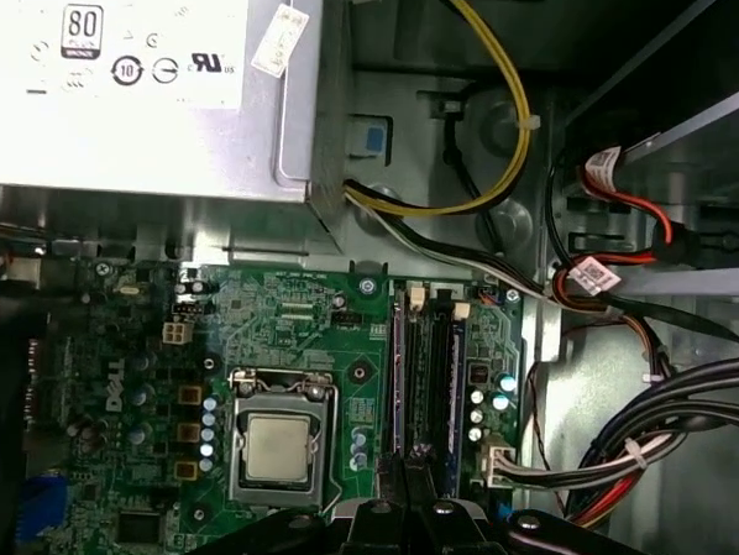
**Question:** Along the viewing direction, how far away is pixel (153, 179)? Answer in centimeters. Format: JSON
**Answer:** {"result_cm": 10.5}

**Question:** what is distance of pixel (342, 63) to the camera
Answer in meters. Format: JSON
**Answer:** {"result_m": 0.178}

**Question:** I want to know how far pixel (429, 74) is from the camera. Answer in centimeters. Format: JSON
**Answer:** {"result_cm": 26.2}

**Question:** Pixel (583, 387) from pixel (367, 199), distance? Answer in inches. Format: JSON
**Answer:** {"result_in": 6.1}

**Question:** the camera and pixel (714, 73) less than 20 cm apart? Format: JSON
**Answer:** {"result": true}

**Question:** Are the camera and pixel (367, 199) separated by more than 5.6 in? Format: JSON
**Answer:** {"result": true}

